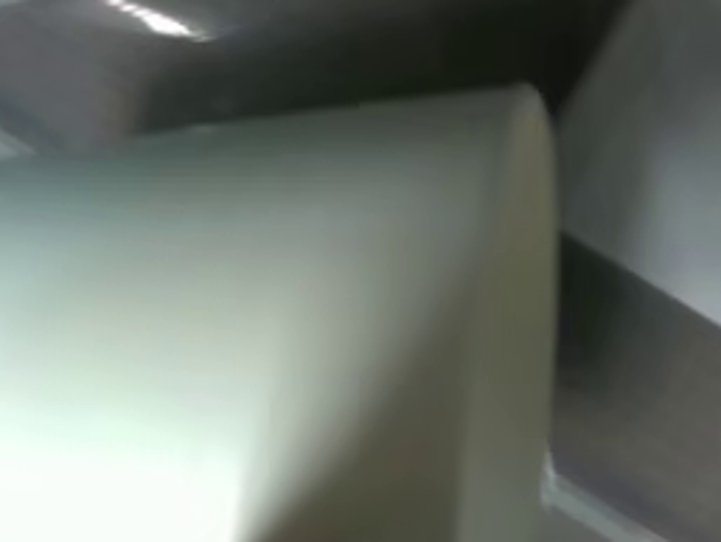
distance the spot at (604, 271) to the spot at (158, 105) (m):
0.084
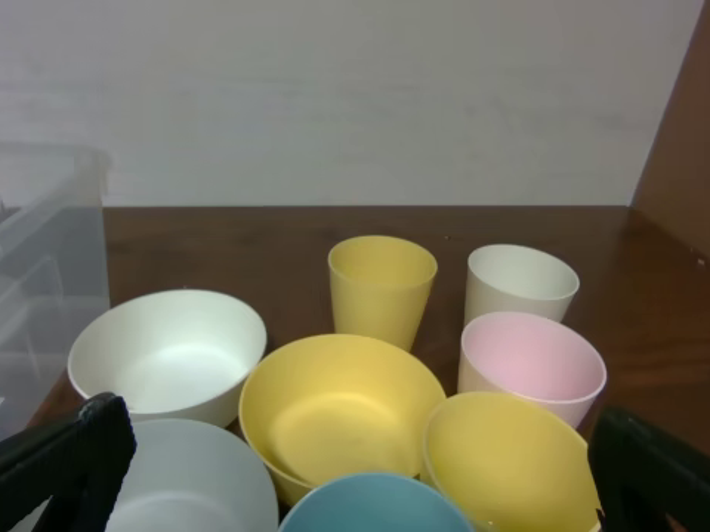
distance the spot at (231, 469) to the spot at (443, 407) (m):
0.114
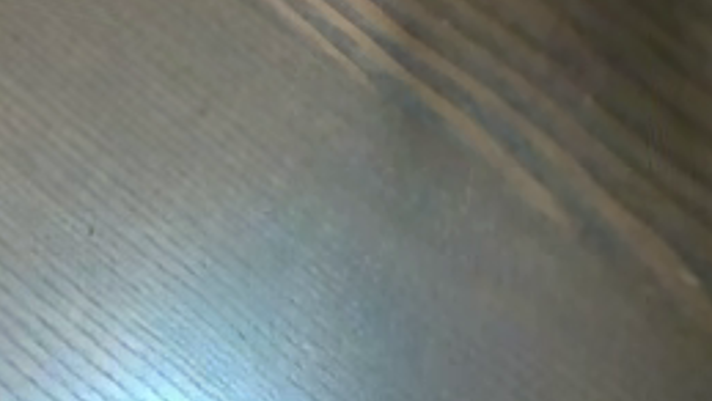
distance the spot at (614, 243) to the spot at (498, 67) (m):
0.065
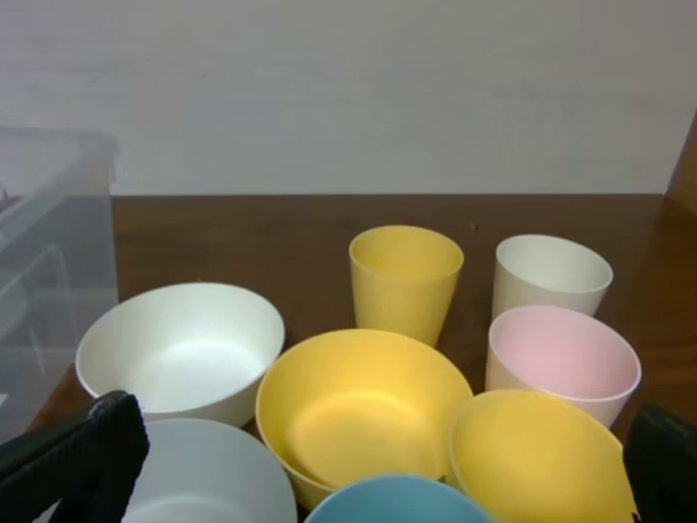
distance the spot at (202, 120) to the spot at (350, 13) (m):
0.199
